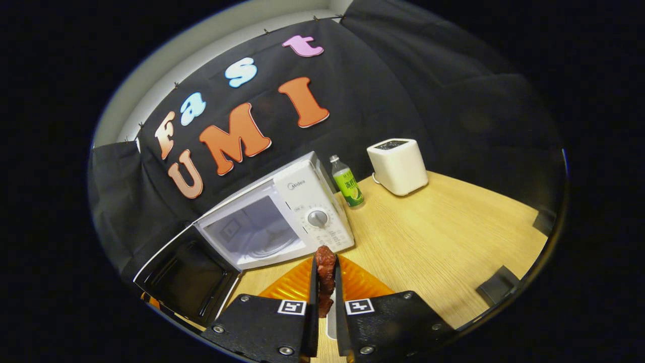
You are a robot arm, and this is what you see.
**Question:** I'm checking: the surface at x=310, y=238 further than 19 centimetres from the camera? (yes/no)
**Answer:** yes

**Question:** I'm checking: the surface at x=365, y=116 further than 30 centimetres from the camera? (yes/no)
**Answer:** yes

**Question:** I'm checking: the surface at x=360, y=160 further than 60 centimetres from the camera? (yes/no)
**Answer:** yes

**Question:** I'm checking: the surface at x=306, y=246 further than 70 centimetres from the camera? (yes/no)
**Answer:** no

**Question:** I'm checking: the surface at x=368, y=161 further than 46 centimetres from the camera? (yes/no)
**Answer:** yes

**Question:** I'm checking: the surface at x=385, y=247 further than 70 centimetres from the camera? (yes/no)
**Answer:** no

